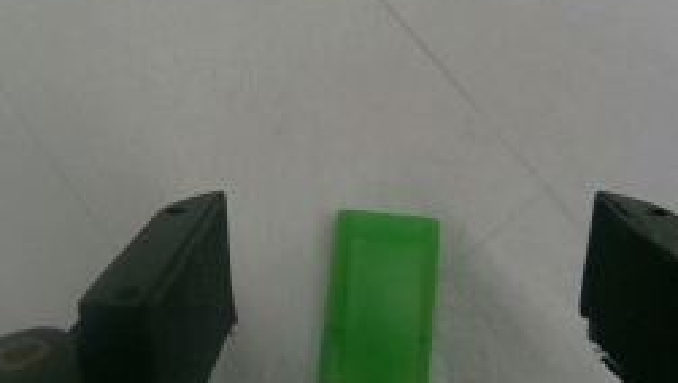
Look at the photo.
How far does the highlighter @ (379,333) lie from the point of view of this shot, in centimeters? Answer in a sentence.
The highlighter @ (379,333) lies at roughly 12.6cm from the camera.
Where along the depth axis is the point at (646,265), counting from the camera, in centimeters? Answer in a sentence.
In this image, the depth of the point at (646,265) is roughly 8.1cm.
How far does the camera sit from the point at (114,360), in centimeters? Answer in a sentence.
The point at (114,360) is at a depth of 6.8cm.
At what distance from the camera does the point at (568,168) appear, in centimeters? Answer in a sentence.
The point at (568,168) appears at a camera distance of 14.6cm.
I want to know how far the point at (498,130) is from the camera. (Unit: centimeters) Answer in a sentence.
Relative to the camera, the point at (498,130) sits at a depth of 14.8cm.
I want to know how far the point at (147,57) is from the camera. (Unit: centimeters) Answer in a sentence.
The z-distance from the camera to the point at (147,57) is 15.3cm.
Distance of the point at (144,79) from the lens, in centimeters? Answer in a sentence.
The camera is separated from the point at (144,79) by 15.2cm.
